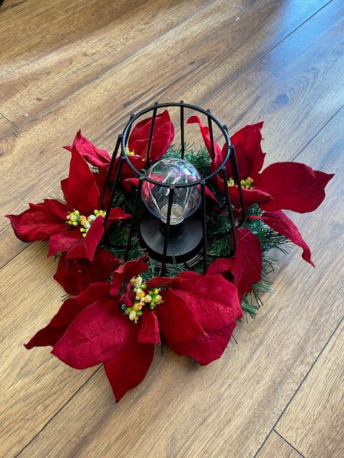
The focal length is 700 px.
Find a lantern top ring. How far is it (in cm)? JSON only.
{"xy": [182, 106], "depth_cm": 80.4}
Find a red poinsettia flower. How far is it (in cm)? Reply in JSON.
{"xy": [135, 341], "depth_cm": 81.5}
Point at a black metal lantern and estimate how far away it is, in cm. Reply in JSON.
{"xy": [175, 195], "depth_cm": 81.1}
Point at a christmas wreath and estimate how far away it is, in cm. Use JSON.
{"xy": [138, 284], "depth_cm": 81.7}
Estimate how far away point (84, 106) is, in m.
1.11
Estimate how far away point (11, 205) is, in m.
0.98
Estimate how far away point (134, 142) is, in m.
0.91
